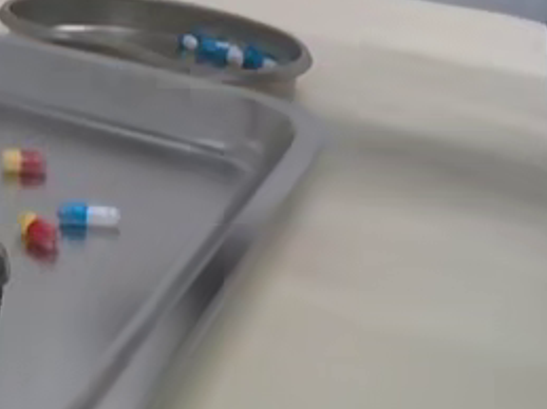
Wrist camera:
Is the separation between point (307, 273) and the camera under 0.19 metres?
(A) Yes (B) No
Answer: (B)
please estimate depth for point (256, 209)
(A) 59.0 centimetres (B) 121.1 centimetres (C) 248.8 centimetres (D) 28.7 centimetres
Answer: (D)
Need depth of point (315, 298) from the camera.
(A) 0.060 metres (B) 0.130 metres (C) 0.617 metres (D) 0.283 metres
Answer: (D)
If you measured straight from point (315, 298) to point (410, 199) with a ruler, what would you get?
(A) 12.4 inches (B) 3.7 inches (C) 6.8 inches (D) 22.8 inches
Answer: (B)
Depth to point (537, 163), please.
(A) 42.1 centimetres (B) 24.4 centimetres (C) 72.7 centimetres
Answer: (A)
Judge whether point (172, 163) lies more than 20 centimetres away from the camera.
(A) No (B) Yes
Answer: (B)
